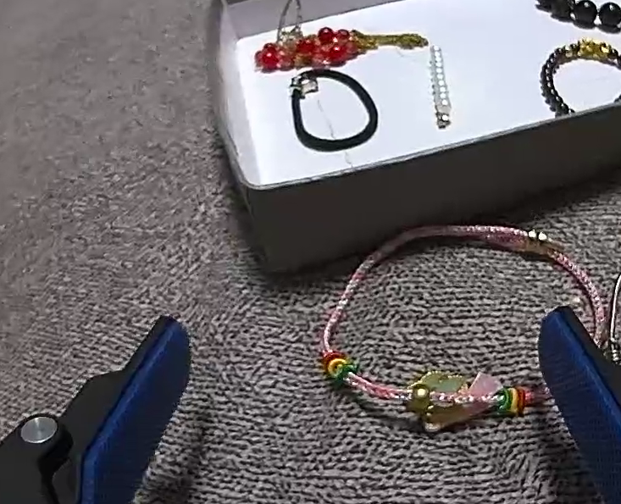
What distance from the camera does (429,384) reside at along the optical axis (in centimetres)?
13.1

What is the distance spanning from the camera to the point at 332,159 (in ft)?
0.643

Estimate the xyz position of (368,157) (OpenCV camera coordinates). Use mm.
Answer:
(22, -35, 193)

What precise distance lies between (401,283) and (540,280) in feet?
0.140

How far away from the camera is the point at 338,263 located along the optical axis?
0.166 metres

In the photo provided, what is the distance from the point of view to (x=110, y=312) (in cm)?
16.8

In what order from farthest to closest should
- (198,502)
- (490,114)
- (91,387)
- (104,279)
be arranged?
(490,114)
(104,279)
(198,502)
(91,387)

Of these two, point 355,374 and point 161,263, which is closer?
point 355,374

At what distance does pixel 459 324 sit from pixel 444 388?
0.023 metres

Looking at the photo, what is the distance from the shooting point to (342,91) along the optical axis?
0.228 m

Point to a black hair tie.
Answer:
(336,120)

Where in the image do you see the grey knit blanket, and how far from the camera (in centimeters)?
(27, 218), 20.6 centimeters

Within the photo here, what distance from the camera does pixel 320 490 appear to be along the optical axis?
120 mm

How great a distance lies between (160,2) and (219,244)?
10.22 inches

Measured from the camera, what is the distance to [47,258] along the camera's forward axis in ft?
0.617

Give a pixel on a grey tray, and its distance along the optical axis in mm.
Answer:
(535, 167), 151 mm

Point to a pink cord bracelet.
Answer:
(451, 302)

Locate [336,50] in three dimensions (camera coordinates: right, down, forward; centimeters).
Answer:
(1.2, -9.9, 24.3)

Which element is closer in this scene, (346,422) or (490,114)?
(346,422)

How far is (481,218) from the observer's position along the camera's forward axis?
164 millimetres

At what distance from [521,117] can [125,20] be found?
286mm
